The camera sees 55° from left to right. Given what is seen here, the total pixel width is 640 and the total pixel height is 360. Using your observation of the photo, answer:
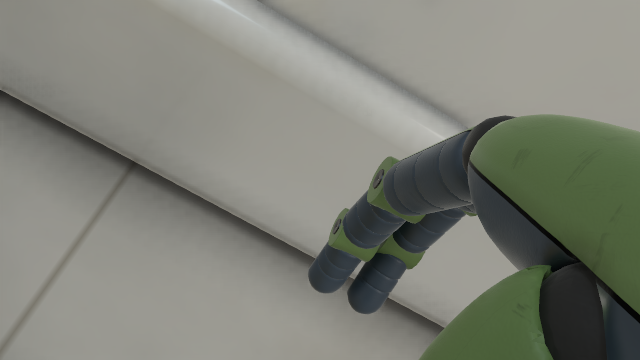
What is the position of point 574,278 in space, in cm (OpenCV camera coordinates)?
(3.3, 1.3, 7.9)

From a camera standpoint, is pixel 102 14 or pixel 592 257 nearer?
pixel 592 257

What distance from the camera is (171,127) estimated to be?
34.5cm

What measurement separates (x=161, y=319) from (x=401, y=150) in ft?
0.516

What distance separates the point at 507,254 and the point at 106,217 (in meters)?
0.292

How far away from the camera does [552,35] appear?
28.2 cm

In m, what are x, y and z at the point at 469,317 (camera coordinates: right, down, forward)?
(0.021, 0.019, 0.085)

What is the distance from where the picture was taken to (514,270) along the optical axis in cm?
35.7

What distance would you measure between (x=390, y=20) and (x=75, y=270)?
20.8 cm

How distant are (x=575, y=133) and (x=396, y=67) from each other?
0.217 metres

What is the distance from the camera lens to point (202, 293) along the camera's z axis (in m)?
0.352

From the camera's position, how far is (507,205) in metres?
0.100

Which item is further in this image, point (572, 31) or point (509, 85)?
point (509, 85)

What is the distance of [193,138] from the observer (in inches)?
13.66

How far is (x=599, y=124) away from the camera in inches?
4.05

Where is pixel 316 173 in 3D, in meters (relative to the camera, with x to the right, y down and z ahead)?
(-0.002, -0.004, 0.343)

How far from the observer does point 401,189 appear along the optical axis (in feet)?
0.545

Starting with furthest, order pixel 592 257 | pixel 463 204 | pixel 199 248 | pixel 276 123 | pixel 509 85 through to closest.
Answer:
pixel 199 248 → pixel 276 123 → pixel 509 85 → pixel 463 204 → pixel 592 257

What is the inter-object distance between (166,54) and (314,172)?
3.97 inches

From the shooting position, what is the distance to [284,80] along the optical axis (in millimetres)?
307

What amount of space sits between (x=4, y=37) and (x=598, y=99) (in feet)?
1.015

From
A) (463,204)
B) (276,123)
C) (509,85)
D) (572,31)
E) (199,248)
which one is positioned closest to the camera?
(463,204)

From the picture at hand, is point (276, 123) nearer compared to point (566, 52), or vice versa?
point (566, 52)
